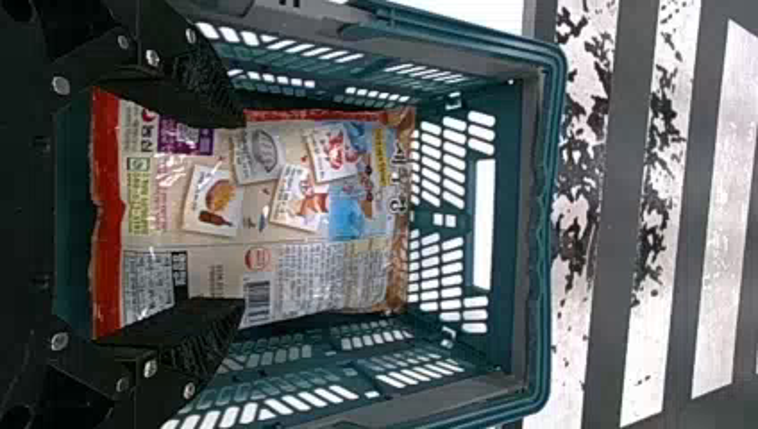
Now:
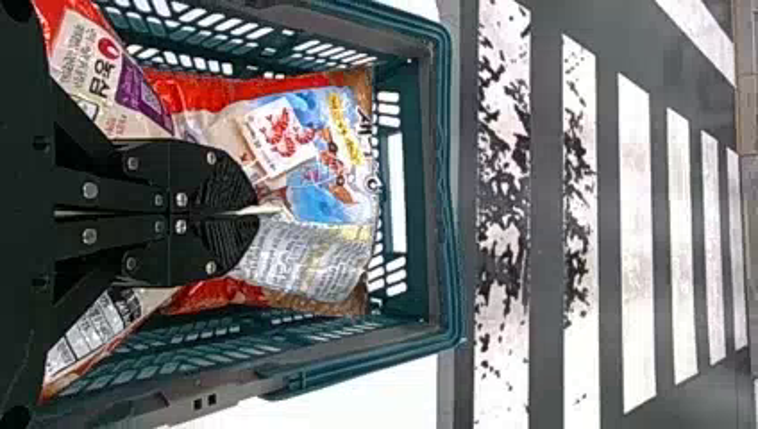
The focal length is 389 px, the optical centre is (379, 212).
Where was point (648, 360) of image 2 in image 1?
[726, 345]
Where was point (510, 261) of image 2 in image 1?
[576, 236]
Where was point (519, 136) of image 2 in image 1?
[597, 99]
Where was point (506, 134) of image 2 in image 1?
[582, 97]
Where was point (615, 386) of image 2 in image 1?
[684, 369]
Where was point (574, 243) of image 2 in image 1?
[652, 218]
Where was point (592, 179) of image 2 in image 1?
[681, 147]
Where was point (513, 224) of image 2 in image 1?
[583, 196]
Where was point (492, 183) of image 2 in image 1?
[563, 151]
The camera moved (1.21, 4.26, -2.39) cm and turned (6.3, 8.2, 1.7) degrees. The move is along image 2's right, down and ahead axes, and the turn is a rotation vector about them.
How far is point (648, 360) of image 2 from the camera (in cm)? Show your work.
In image 1: (726, 345)
Lens distortion: small
Corrected for the turn = (726, 345) rotated by (-6.3, -8.2, -1.7) degrees = (652, 368)
Disparity in y = 368 - 360 = 8 px, too small to triangulate
Depth ~ 271.3 cm
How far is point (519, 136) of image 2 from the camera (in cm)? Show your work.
In image 1: (597, 99)
Lens distortion: small
Corrected for the turn = (597, 99) rotated by (-6.3, -8.2, -1.7) degrees = (522, 145)
Disparity in y = 145 - 136 = 9 px, too small to triangulate
Depth ~ 188.6 cm
